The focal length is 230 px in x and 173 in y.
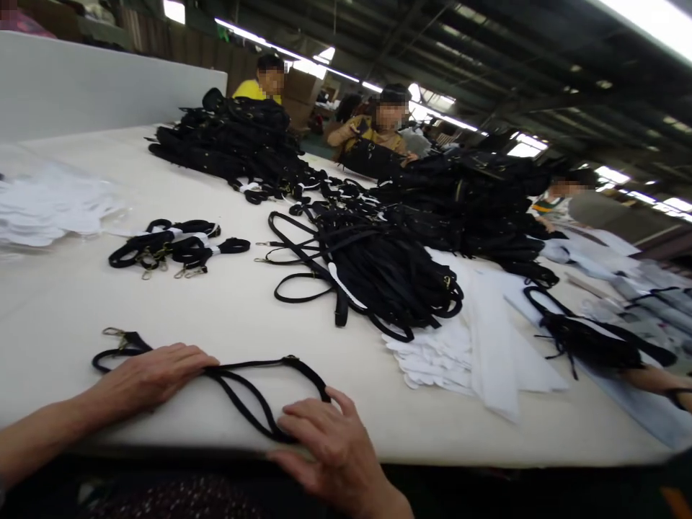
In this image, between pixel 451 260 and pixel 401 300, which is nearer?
pixel 401 300

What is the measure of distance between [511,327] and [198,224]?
3.100ft

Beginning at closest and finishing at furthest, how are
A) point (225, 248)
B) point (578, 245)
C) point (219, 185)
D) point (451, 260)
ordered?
point (225, 248), point (219, 185), point (451, 260), point (578, 245)

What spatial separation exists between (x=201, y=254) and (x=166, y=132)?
68.2cm

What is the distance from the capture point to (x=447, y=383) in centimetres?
47.3

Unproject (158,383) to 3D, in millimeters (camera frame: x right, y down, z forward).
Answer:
(-223, 197, 251)

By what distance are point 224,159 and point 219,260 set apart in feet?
1.832

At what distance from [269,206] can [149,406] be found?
74.4 centimetres

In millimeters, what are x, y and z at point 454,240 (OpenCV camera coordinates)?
(415, -100, 957)

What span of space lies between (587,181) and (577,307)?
1.554 metres

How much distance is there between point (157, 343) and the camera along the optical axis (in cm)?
32.8

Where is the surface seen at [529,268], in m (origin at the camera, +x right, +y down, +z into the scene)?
(0.797, 0.053, 1.122)

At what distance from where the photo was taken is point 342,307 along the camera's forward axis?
498 millimetres

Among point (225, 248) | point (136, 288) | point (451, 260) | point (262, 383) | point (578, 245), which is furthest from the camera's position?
point (578, 245)

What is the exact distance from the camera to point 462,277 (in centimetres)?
85.7

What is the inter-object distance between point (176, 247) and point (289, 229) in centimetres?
31.6

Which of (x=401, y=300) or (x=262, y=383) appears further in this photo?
(x=401, y=300)

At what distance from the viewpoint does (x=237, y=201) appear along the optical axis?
29.62 inches

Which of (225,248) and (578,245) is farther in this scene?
(578,245)

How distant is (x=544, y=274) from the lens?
3.705 feet

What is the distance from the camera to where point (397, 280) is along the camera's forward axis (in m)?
0.570

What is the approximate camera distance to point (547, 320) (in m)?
0.837

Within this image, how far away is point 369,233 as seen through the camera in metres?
0.688
